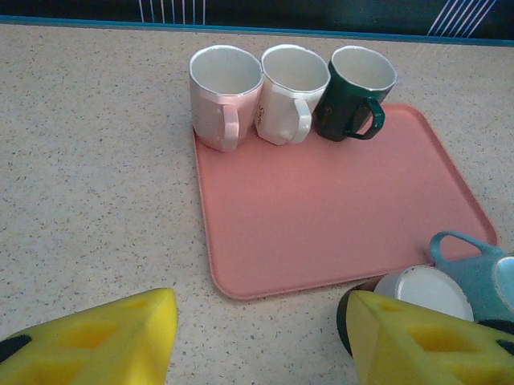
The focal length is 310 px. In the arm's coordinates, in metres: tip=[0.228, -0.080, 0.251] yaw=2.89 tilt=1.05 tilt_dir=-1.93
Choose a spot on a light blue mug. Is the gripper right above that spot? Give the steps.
Light blue mug: pixel (484, 277)
Spot straight below the gripper: (215, 363)
Gap right in the image ~ 0.228 m
Gap up in the image ~ 0.066 m
Image right, in the arm's axes = (cos(yaw), sin(yaw)) = (cos(2.89), sin(2.89)) = (-0.969, 0.249)
Image up, in the arm's axes = (-sin(yaw), cos(yaw)) = (-0.249, -0.969)
Move = gap right * image right + gap up * image up = 0.228 * (-0.969, 0.249) + 0.066 * (-0.249, -0.969) = (-0.237, -0.007) m
Target = tip + move = (0.228, -0.080) + (-0.237, -0.007) = (-0.009, -0.087) m
Distance to move = sqrt((-0.237)**2 + (-0.007)**2) = 0.237 m
Lined up (within 0.02 m)? 0.237 >= 0.02, so no
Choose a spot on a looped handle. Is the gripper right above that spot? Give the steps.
Looped handle: pixel (486, 249)
Spot straight below the gripper: (215, 363)
Gap right in the image ~ 0.251 m
Gap up in the image ~ 0.097 m
Image right, in the arm's axes = (cos(yaw), sin(yaw)) = (cos(2.89), sin(2.89)) = (-0.969, 0.249)
Image up, in the arm's axes = (-sin(yaw), cos(yaw)) = (-0.249, -0.969)
Move = gap right * image right + gap up * image up = 0.251 * (-0.969, 0.249) + 0.097 * (-0.249, -0.969) = (-0.267, -0.031) m
Target = tip + move = (0.228, -0.080) + (-0.267, -0.031) = (-0.039, -0.111) m
Distance to move = sqrt((-0.267)**2 + (-0.031)**2) = 0.269 m
Lined up (within 0.02 m)? 0.269 >= 0.02, so no
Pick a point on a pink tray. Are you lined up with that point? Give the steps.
Pink tray: pixel (320, 212)
Spot straight below the gripper: (215, 363)
Gap right in the image ~ 0.118 m
Gap up in the image ~ 0.173 m
Image right, in the arm's axes = (cos(yaw), sin(yaw)) = (cos(2.89), sin(2.89)) = (-0.969, 0.249)
Image up, in the arm's axes = (-sin(yaw), cos(yaw)) = (-0.249, -0.969)
Move = gap right * image right + gap up * image up = 0.118 * (-0.969, 0.249) + 0.173 * (-0.249, -0.969) = (-0.157, -0.138) m
Target = tip + move = (0.228, -0.080) + (-0.157, -0.138) = (0.071, -0.218) m
Distance to move = sqrt((-0.157)**2 + (-0.138)**2) = 0.209 m
Lined up (within 0.02 m)? 0.209 >= 0.02, so no
